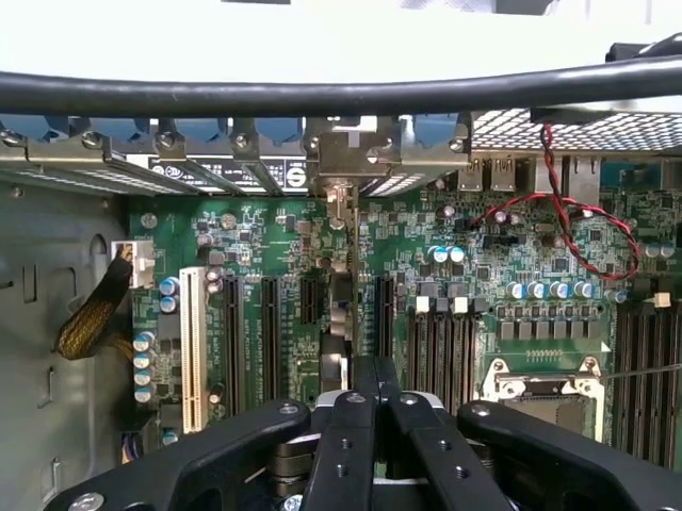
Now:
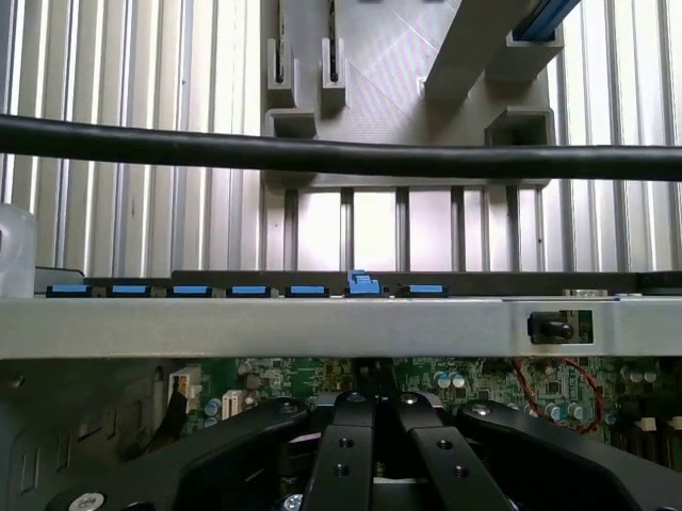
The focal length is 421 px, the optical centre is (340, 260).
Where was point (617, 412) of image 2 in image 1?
[627, 291]
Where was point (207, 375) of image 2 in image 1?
[161, 249]
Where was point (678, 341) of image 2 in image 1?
out of view
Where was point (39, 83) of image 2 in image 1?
out of view
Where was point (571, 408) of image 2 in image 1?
[579, 286]
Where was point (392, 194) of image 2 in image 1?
hidden
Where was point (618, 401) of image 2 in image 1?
[629, 280]
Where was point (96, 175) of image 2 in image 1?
out of view
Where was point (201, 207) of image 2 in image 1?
hidden
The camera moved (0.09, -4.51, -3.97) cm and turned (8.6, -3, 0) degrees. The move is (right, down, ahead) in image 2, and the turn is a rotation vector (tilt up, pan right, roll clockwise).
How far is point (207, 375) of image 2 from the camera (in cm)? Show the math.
Same point in image 1: (161, 249)
Lens distortion: small
Corrected for the turn = (161, 249) rotated by (-8.6, 3, 0) degrees = (185, 312)
Disparity in y = 312 - 375 = -63 px
Pixels from centre = 312 - 260 = 52 px
Depth = (focal length · move down - pixels from centre · move ahead) / disparity = (421 · (-4.51) - 52 · (-3.97)) / (-63) = (-1898.71 - (-206.44)) / (-63) = -1692.27 / (-63) = 26.9 cm
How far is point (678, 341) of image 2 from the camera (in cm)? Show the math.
Same point in image 1: out of view, so can't triangulate
Depth by eye ≈ 12.2 cm
